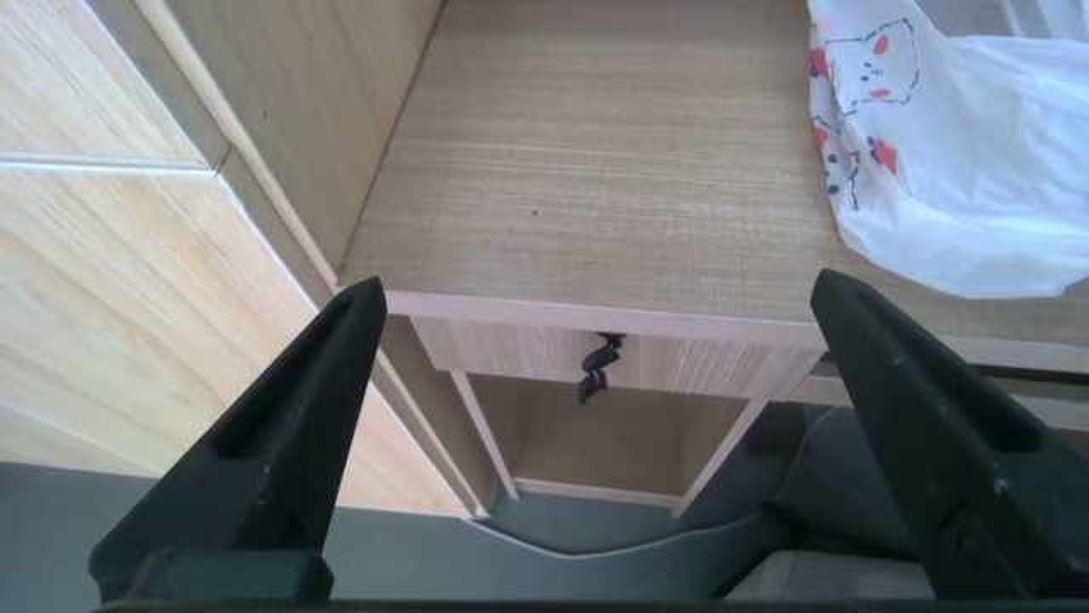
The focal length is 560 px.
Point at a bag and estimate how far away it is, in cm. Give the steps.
Pixel: (950, 116)
Edges: (948, 38), (948, 292)
Size in the image = 292 - 38 = 254 px
Physical size ≈ 13.4 cm
Depth = focal length * physical size / size in the image = 560 * 13.4 / 254 = 29.5 cm
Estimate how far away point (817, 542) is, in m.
0.900
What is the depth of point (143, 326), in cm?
38.7
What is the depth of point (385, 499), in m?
0.802
